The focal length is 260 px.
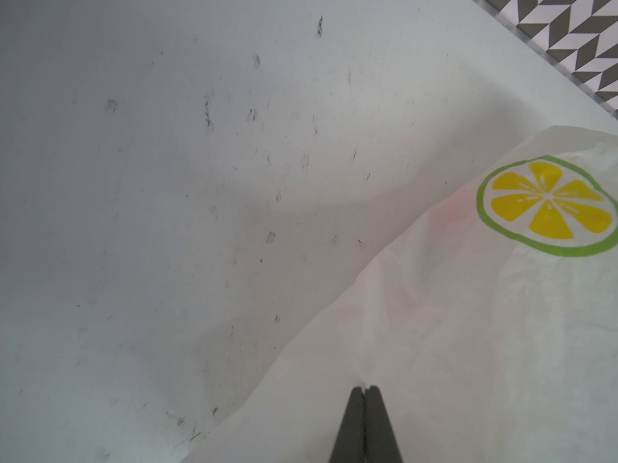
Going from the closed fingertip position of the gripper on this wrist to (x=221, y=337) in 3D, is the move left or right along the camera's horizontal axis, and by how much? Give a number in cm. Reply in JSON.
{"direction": "left", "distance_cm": 6.1}

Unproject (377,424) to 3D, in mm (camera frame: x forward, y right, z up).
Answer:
(67, 19, -50)

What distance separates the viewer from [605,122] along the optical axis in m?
0.278

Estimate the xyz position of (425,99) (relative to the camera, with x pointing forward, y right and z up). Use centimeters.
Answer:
(20.0, 9.4, 9.8)

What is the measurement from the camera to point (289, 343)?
0.479 ft

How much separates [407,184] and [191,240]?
0.144 metres

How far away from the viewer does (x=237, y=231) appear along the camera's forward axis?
15.4 cm

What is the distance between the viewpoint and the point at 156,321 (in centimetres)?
14.1

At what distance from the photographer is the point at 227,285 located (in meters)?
0.150

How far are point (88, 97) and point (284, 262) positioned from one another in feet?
0.387

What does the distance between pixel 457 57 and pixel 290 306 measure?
0.777 feet

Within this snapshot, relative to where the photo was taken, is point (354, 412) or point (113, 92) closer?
point (354, 412)

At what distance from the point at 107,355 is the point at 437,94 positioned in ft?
0.862

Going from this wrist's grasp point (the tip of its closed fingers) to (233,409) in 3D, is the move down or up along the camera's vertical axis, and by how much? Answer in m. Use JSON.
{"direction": "down", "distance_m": 0.033}

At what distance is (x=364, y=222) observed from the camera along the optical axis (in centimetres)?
17.4

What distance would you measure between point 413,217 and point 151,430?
190 millimetres

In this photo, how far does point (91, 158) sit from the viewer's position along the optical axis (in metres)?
0.145

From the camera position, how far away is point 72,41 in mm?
151

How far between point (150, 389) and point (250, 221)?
9.1 cm

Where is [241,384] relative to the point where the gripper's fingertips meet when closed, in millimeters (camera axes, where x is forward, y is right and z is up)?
(56, -51, -22)

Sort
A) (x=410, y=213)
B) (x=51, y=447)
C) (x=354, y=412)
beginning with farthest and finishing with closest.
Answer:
(x=410, y=213), (x=51, y=447), (x=354, y=412)

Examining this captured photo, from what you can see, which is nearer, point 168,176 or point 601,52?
point 168,176

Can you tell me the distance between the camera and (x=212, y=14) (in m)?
0.168

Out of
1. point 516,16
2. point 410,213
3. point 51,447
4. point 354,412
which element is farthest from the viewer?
point 516,16

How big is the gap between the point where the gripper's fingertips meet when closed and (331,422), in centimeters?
3.8

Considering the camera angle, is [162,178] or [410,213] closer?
[162,178]

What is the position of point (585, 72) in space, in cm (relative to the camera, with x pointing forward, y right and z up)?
(26.9, 32.6, 17.9)
